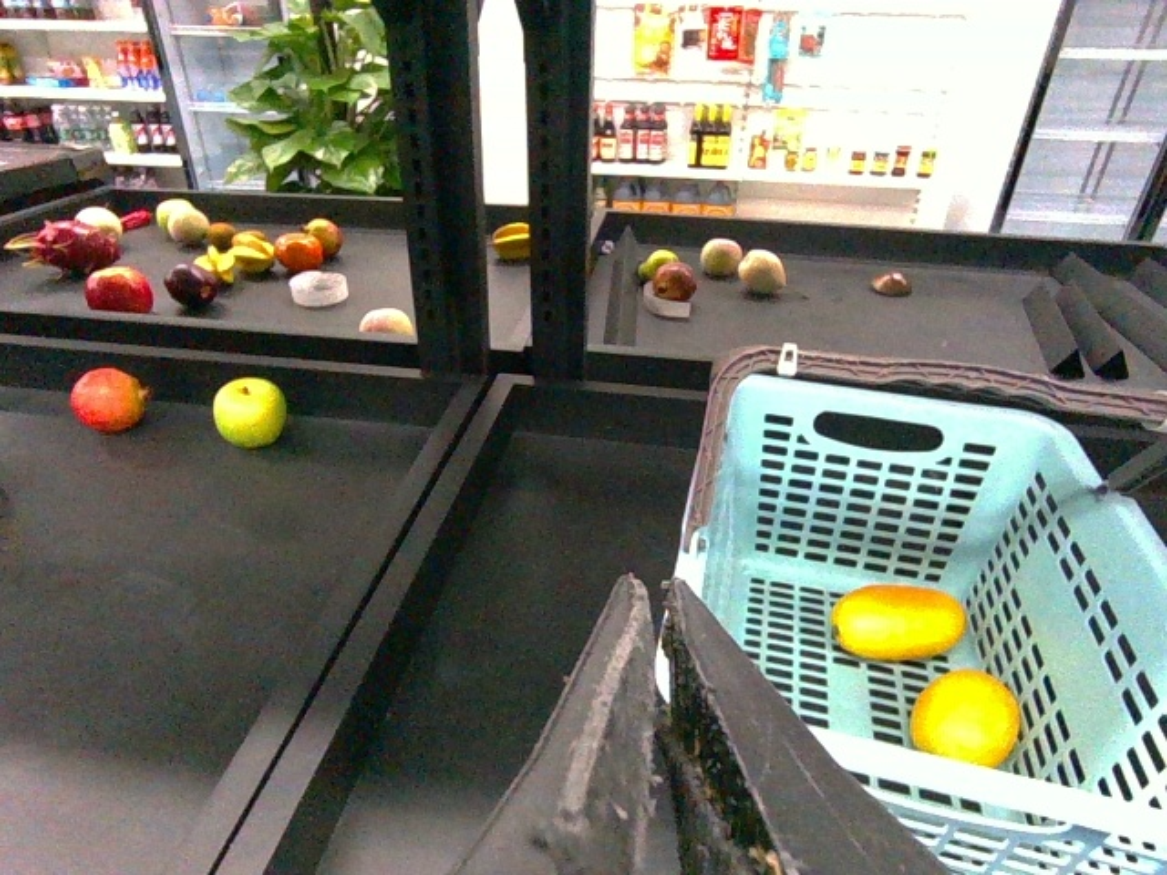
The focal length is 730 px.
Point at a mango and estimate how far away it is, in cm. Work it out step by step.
Position in the image: (885, 620)
Endpoints: (832, 622), (965, 622)
Apparent span = 965 − 832 = 133 px
Physical span ≈ 10.6 cm
Distance from the camera = focal length × physical span / apparent span = 730 × 10.6 / 133 = 58.2 cm
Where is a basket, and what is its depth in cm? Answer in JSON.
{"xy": [832, 491], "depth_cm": 66.0}
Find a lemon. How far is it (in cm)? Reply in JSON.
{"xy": [967, 715], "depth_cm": 50.1}
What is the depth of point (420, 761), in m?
0.53
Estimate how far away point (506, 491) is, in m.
0.82
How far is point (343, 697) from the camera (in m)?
0.51
